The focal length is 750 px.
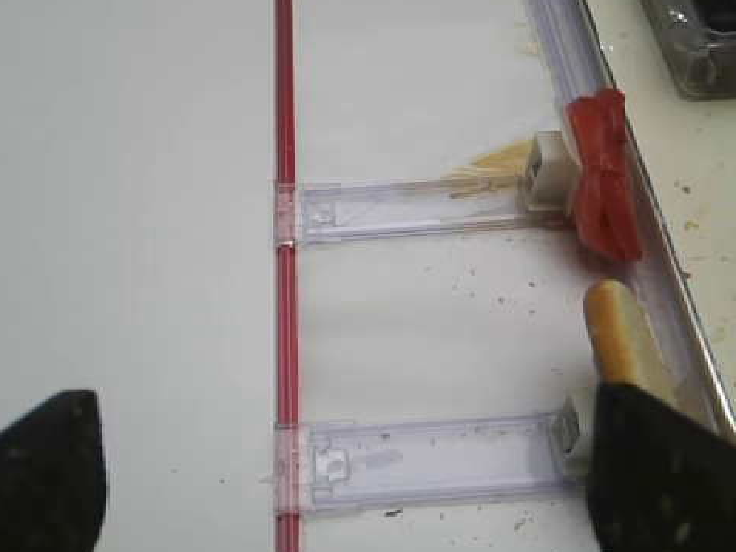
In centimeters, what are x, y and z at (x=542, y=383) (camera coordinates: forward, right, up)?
(35.2, 8.0, -4.9)

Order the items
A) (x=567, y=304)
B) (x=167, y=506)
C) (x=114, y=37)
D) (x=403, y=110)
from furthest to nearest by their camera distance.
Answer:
(x=114, y=37) > (x=403, y=110) > (x=567, y=304) > (x=167, y=506)

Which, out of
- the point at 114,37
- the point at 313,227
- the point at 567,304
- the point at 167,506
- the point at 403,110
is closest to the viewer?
the point at 167,506

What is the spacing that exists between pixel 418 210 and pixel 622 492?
30.4 centimetres

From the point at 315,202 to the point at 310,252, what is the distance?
0.033 meters

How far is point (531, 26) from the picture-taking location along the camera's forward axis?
47.9 centimetres

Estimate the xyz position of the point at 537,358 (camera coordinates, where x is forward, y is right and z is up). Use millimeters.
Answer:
(358, 79, -39)

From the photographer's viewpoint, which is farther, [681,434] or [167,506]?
[167,506]

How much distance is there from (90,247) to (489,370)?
21.8 cm

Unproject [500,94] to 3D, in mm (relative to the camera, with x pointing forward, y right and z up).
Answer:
(450, 78, 107)

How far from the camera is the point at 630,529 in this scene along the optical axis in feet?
0.354

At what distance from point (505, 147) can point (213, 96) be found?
0.581 ft

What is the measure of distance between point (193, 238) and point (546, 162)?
18.5 cm

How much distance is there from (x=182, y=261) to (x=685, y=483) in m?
0.330

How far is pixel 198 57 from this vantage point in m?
0.474

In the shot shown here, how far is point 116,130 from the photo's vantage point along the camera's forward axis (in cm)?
44.4

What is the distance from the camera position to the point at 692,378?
346 millimetres

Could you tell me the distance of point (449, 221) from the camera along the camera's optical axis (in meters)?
0.402

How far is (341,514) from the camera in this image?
32.3cm

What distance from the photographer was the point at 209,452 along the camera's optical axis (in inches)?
13.29

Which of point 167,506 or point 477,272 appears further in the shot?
point 477,272

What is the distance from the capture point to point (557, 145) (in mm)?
368

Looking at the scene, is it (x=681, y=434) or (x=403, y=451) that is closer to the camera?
(x=681, y=434)
